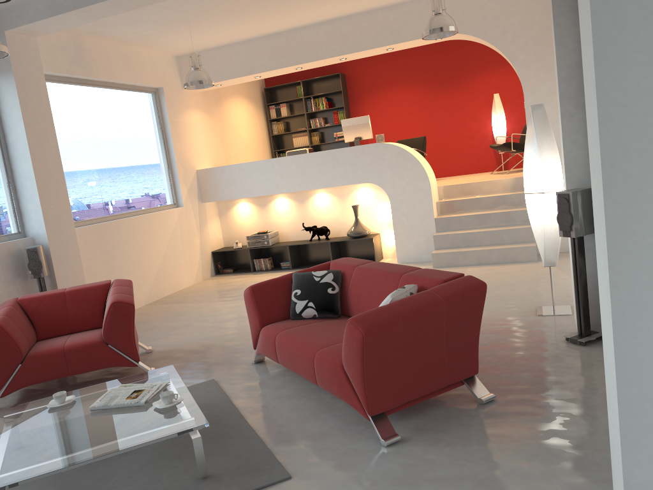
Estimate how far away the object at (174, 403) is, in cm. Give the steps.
Edge pixels: (152, 405), (180, 396)
True size ≈ 16.7 cm
Size in pixels = √((180 − 152)² + (405 − 396)²) = 29 px
Focal length ≈ 570 px
Depth = focal length × true size ÷ size in pixels = 570 × 16.7 ÷ 29 = 328.2 cm
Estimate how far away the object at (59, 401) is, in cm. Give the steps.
Edge pixels: (47, 405), (75, 397)
True size ≈ 18.1 cm
Size in pixels = √((75 − 47)² + (405 − 397)²) = 29 px
Depth = focal length × true size ÷ size in pixels = 570 × 18.1 ÷ 29 = 355.8 cm
